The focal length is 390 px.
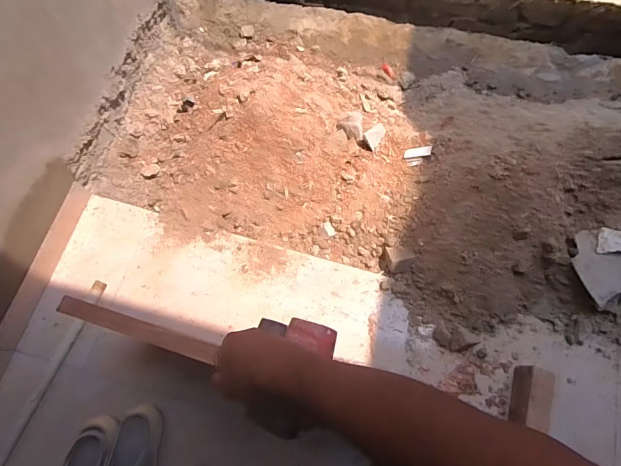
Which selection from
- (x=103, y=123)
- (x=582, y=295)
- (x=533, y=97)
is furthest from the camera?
(x=533, y=97)

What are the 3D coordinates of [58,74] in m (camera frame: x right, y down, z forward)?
(-0.640, -0.402, 1.013)

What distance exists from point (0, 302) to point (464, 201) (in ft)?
4.325

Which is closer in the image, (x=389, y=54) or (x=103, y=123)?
(x=103, y=123)

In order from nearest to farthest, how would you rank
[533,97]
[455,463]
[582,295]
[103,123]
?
[455,463] → [582,295] → [103,123] → [533,97]

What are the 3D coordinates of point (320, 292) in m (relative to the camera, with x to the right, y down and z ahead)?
(0.030, 0.180, 1.199)

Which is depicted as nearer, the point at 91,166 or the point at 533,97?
the point at 91,166

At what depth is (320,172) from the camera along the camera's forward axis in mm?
1222

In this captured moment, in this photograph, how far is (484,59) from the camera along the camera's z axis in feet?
5.367

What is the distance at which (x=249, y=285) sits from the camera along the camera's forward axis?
120.1cm

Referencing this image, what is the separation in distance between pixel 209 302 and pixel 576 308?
1.093 meters

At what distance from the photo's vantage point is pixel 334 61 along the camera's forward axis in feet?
5.213

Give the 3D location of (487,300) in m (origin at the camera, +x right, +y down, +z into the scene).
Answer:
(0.526, 0.200, 1.157)

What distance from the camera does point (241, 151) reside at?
120.8 cm

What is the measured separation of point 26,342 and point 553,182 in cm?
161.1

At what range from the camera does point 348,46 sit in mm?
1648

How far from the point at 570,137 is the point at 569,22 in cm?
120.3

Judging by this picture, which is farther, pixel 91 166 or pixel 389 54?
pixel 389 54

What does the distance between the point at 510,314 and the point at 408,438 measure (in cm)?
99.7

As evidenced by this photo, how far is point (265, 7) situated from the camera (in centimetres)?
168.8

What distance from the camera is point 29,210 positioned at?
1087mm

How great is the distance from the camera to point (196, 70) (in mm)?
1410

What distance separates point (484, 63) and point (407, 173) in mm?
759
